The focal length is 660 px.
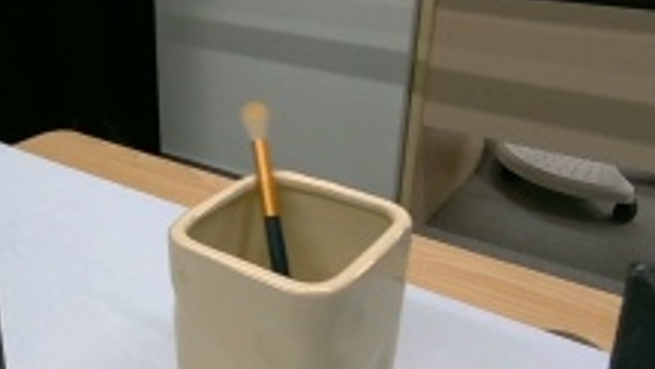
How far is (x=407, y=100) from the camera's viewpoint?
149.6 centimetres

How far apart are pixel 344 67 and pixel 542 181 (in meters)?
0.67

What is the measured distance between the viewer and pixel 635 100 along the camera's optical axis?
51.04 inches

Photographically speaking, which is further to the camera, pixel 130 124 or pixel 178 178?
pixel 130 124

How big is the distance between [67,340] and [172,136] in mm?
1605

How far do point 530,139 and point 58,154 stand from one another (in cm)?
105.7

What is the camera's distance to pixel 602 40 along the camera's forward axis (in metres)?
1.28

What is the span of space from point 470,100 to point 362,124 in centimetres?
25.0

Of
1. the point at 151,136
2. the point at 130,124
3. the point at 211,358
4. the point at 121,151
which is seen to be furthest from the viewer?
the point at 151,136

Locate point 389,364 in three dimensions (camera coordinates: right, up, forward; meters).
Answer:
(0.027, -0.080, 0.289)

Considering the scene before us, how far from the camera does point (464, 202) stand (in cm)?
188.5

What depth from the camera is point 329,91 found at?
1579mm

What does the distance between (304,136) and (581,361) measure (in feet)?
4.38

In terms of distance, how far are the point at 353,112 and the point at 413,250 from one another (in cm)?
109.5

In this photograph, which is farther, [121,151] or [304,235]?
[121,151]

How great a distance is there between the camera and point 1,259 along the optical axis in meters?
0.42

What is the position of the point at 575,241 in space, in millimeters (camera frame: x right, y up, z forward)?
(609, -147, 1698)

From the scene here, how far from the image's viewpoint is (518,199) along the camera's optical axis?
75.07 inches

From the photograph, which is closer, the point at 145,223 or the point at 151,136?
the point at 145,223

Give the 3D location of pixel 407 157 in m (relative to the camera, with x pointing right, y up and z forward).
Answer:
(0.178, 0.059, 1.550)

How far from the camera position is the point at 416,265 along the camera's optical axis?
0.47 metres

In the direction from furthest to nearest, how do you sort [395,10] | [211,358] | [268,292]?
1. [395,10]
2. [211,358]
3. [268,292]

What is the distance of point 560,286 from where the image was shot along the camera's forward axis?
46.1cm
